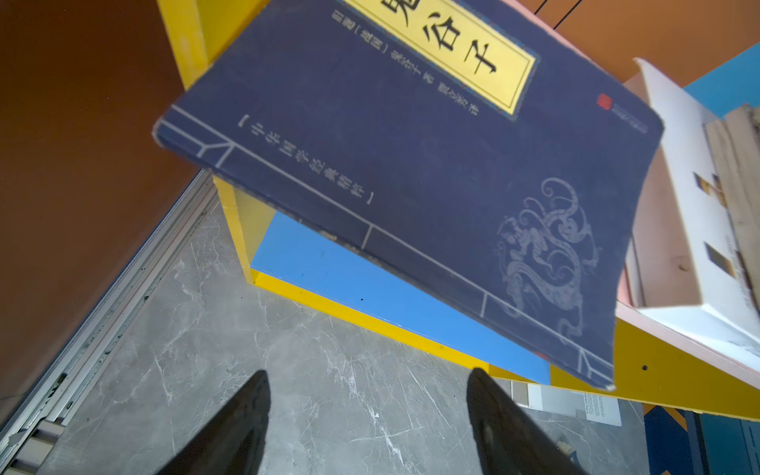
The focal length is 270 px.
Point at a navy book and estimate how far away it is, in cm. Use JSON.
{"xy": [410, 165], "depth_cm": 10.1}
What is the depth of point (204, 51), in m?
0.083
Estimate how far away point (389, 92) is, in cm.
10.5
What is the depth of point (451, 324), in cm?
40.1
